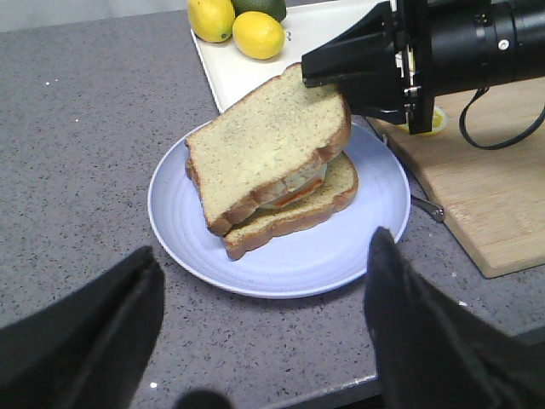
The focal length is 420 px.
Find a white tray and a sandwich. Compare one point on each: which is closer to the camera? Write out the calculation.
White tray: at (311, 25), depth ≈ 64.6 cm
Sandwich: at (260, 158), depth ≈ 32.7 cm
Compare the depths: 32.7 < 64.6
Closer to the camera: sandwich
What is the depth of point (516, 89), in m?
0.482
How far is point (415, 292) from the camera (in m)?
0.088
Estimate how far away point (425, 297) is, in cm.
8.5
